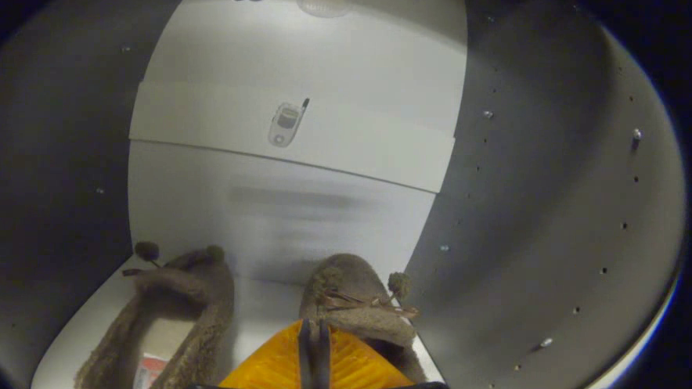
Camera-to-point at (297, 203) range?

About 249 mm.

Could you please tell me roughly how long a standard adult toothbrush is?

A standard adult toothbrush is usually about 18 to 20 centimetres long.

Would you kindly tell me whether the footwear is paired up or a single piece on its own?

Paired, side by side

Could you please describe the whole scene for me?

A wide-angle view looks into a white and grey enclosed space, with a pair of fuzzy brown slippers resting on a white surface. Grey side panels have small holes and metal fittings, and a white panel at the back carries a drawing of a mobile phone. An orange gripper reaches in from the bottom edge.

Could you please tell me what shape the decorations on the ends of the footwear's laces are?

They are round, like little pom-poms.

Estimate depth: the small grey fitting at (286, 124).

About 228 mm.

